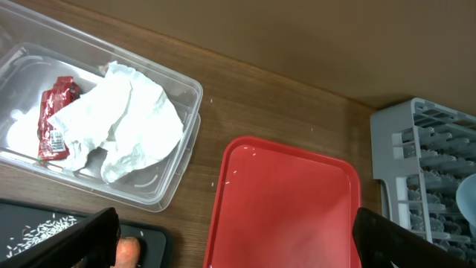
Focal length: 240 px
> How far must the end effector travel sideways and vertically to aim directly at the carrot?
15.0 cm left, 21.7 cm down
> How far should I advance the hand so its fingertips are level with the red wrapper?
28.0 cm
> Tell me the along-axis distance from the gripper's tips to the carrot.
15.2 cm
> does the tool need to go right to center on the red wrapper
no
